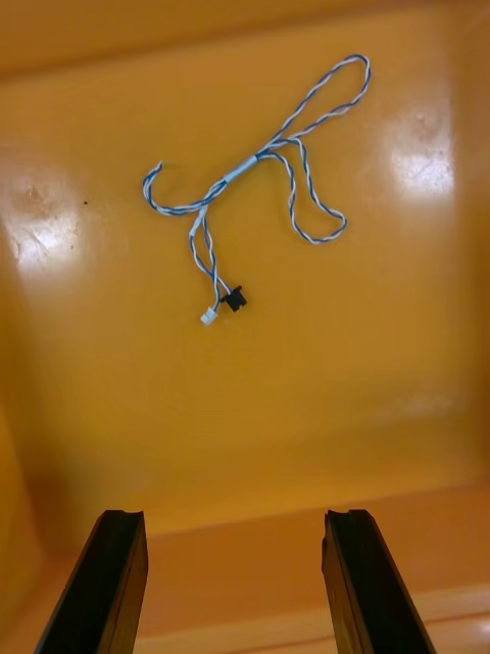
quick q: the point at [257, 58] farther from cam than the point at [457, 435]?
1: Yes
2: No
2: No
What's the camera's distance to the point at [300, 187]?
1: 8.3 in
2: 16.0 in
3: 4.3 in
1: 8.3 in
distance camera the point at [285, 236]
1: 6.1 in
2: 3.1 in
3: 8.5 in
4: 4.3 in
3: 8.5 in
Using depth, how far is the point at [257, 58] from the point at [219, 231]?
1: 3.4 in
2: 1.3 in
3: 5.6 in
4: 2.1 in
1: 3.4 in
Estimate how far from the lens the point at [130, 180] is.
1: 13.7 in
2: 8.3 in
2: 8.3 in
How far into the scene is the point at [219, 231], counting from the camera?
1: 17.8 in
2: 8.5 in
2: 8.5 in
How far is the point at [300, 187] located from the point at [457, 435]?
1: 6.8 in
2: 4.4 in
1: 6.8 in
